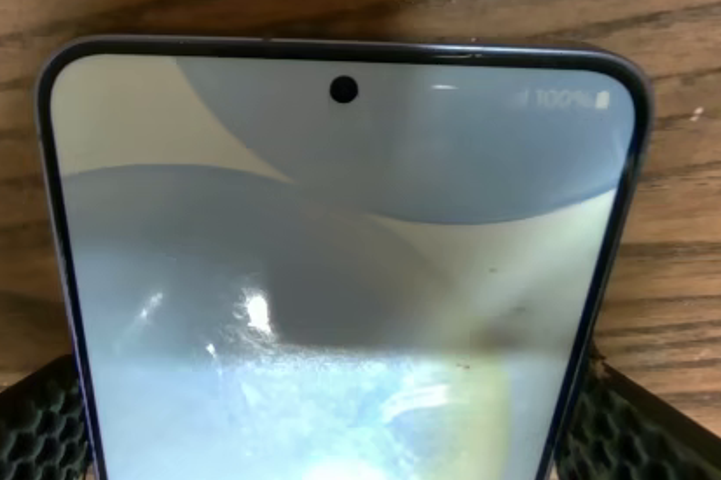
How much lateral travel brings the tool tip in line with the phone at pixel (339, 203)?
0.2 inches to the right

